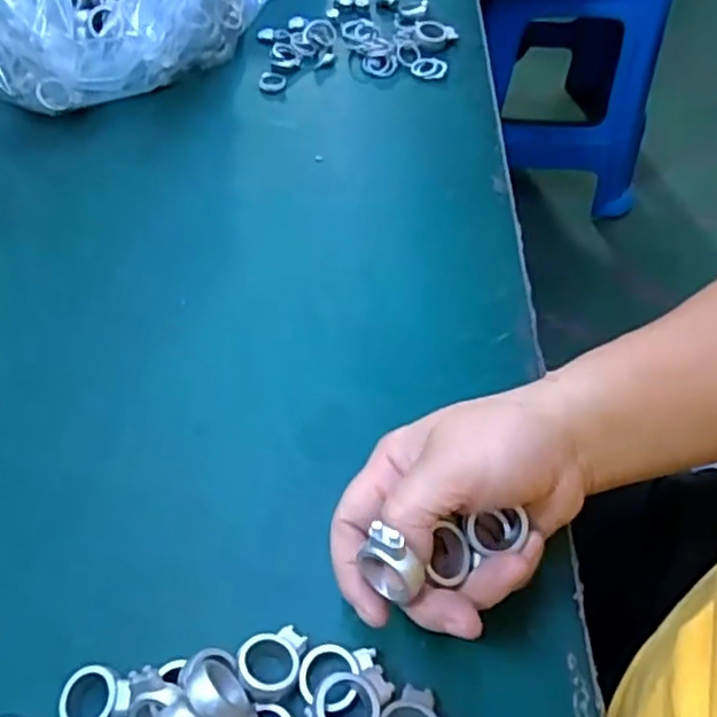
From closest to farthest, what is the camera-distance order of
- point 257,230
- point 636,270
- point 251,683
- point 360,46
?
point 251,683 < point 257,230 < point 360,46 < point 636,270

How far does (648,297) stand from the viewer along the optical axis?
54.39 inches

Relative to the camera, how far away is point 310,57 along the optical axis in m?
0.55

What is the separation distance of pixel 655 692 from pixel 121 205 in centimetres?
40.6

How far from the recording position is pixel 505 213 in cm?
46.0

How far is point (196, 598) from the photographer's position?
0.32 m

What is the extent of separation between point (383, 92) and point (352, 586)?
393 mm

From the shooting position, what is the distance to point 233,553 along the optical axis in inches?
13.10

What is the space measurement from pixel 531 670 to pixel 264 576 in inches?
4.88

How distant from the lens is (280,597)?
32.4 centimetres

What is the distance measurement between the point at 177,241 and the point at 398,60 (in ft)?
0.77

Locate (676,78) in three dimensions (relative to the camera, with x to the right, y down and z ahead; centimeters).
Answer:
(71.3, -63.1, 158.1)

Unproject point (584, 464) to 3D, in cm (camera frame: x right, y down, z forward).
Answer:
(9.4, 4.4, 29.8)

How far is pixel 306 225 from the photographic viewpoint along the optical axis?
0.47 meters

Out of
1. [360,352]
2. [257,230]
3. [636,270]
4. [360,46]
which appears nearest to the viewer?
[360,352]

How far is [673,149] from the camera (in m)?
1.50

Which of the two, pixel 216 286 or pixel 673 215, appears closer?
pixel 216 286

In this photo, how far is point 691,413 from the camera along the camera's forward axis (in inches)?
11.99

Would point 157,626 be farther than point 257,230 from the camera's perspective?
No

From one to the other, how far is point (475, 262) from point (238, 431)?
0.18 meters

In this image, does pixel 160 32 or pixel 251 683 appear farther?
pixel 160 32

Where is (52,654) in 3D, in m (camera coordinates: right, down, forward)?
(-0.134, 0.129, 0.307)

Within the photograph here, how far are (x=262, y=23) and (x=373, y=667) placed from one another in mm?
503
